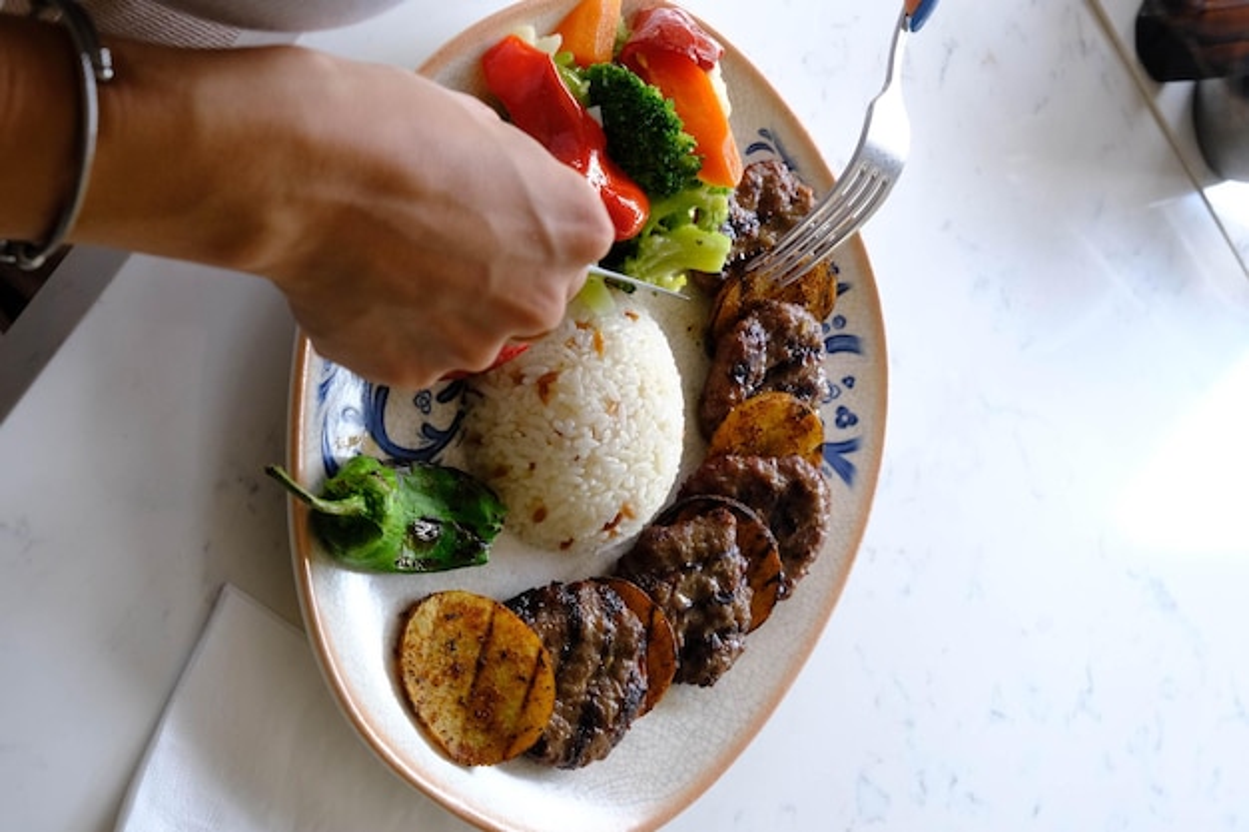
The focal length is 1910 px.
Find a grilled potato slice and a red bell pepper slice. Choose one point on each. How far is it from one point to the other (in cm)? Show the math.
Grilled potato slice: at (475, 677), depth ≈ 69.1 cm
Red bell pepper slice: at (561, 126), depth ≈ 70.1 cm
Offset in the image plane ≈ 20.3 cm
Depth offset = 70.1 - 69.1 = 1.0 cm
Distance = sqrt(offset in the image plane^2 + depth offset^2) = sqrt(20.3^2 + 1.0^2) = 20.3 cm
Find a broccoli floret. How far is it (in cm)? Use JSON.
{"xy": [643, 130], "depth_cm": 70.9}
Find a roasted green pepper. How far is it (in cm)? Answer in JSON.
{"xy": [402, 515], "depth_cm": 67.1}
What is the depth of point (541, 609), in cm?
71.4
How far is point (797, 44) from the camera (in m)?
0.87
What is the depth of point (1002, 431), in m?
0.92
